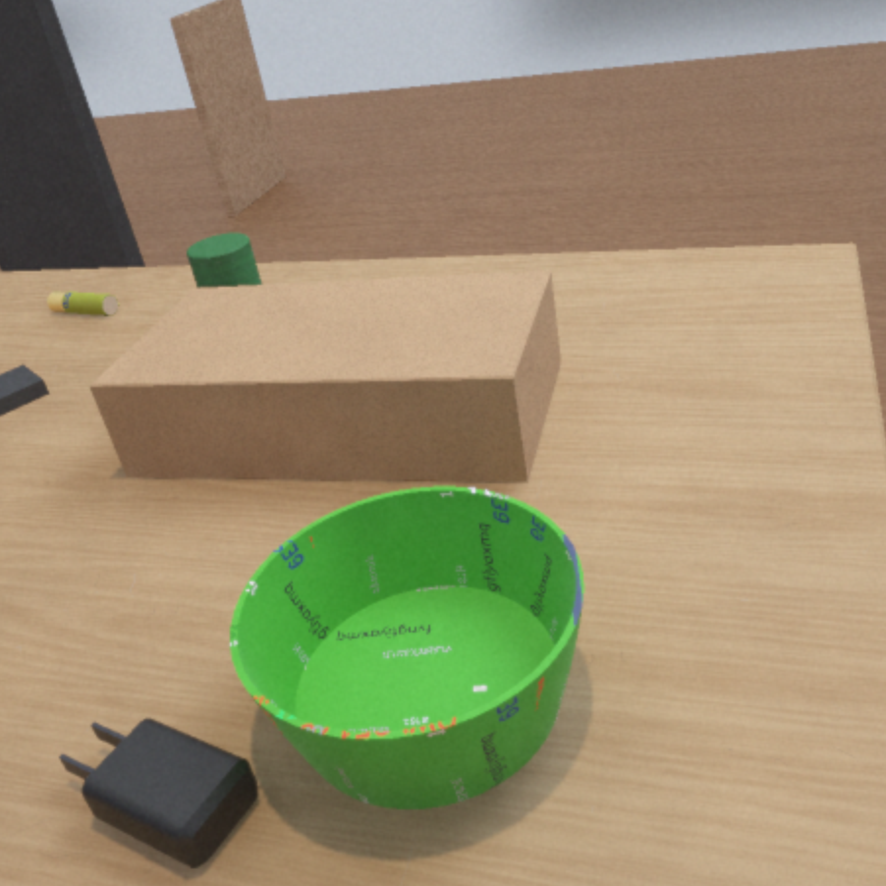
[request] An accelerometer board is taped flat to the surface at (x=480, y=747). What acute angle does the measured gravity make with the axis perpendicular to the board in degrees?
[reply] 76
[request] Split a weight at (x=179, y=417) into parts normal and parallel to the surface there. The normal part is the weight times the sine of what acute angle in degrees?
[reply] 0
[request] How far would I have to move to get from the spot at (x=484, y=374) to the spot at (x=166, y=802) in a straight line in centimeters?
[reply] 18.6
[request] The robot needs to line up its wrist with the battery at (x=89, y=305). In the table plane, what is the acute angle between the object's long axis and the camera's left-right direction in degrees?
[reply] 26
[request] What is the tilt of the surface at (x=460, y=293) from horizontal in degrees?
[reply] 0
